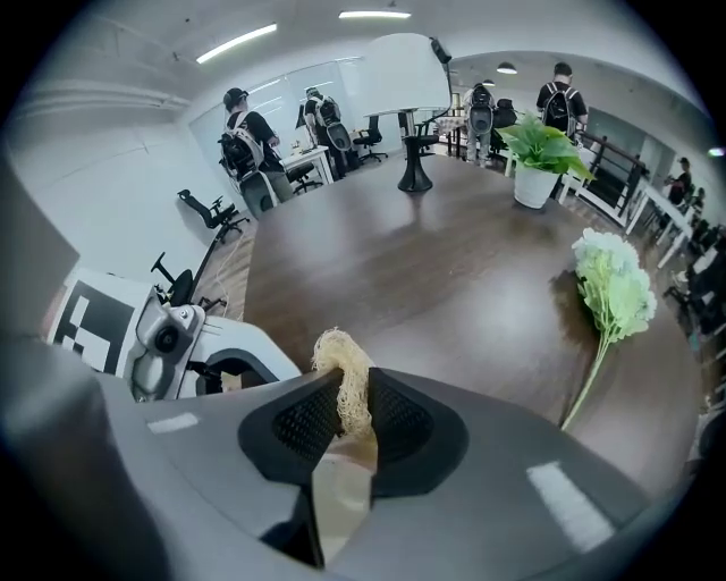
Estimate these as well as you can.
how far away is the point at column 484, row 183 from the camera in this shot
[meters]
0.380m.
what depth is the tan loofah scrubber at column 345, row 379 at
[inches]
3.8in.
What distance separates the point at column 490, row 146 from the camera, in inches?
81.5in.
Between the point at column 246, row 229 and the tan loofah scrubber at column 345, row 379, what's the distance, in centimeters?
332.0cm.
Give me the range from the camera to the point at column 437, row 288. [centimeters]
21.8cm.
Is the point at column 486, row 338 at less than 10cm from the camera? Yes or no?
No.
